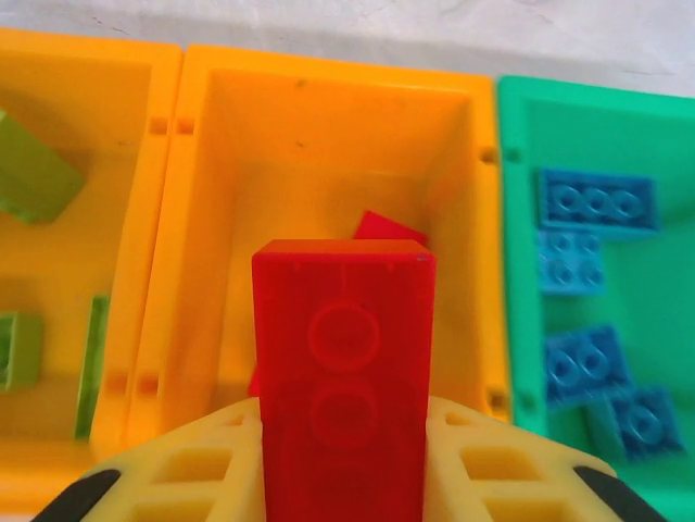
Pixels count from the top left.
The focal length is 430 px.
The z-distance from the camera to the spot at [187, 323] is 15cm.
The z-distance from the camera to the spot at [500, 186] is 16cm.
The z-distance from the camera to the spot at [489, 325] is 15cm.
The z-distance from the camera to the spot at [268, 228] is 22cm.
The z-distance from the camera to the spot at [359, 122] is 18cm.
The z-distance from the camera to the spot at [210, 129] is 16cm.
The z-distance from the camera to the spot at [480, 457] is 7cm.
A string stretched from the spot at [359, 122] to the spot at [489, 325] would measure 10cm.
